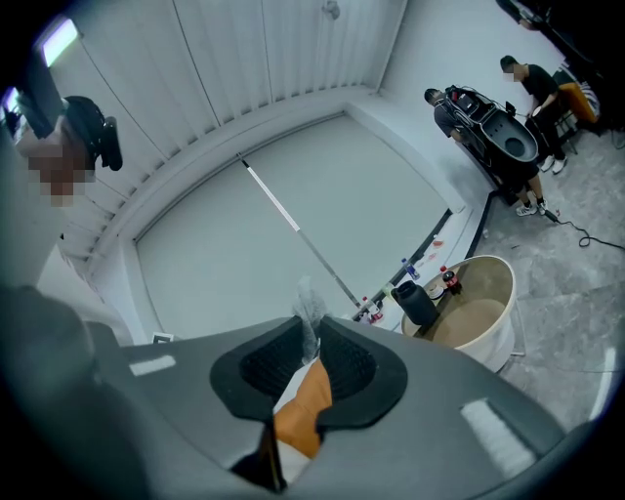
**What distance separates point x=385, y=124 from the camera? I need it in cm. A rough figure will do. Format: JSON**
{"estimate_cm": 157}

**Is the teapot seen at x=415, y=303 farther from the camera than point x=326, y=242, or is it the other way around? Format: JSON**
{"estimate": "point x=326, y=242"}

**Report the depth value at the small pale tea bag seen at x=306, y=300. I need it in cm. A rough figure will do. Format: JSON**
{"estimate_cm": 11}

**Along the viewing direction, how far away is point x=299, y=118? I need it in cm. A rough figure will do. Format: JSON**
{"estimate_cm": 164}

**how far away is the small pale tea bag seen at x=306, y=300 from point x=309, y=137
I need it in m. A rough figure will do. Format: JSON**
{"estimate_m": 2.12}

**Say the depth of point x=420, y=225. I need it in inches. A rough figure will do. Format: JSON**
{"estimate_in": 55}

